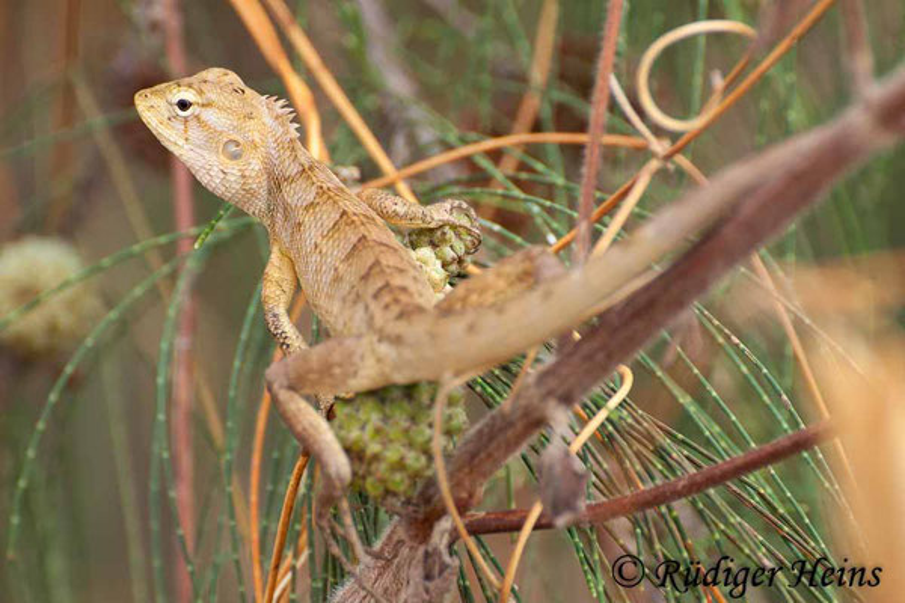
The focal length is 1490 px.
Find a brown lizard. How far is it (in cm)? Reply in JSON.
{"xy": [379, 267], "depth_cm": 21.0}
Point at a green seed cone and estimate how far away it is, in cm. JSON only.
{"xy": [394, 436], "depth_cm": 18.5}
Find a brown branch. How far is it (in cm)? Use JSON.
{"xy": [670, 487], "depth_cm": 18.3}
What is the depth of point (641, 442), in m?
0.215
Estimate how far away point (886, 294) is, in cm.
30.0
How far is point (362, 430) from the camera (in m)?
0.186
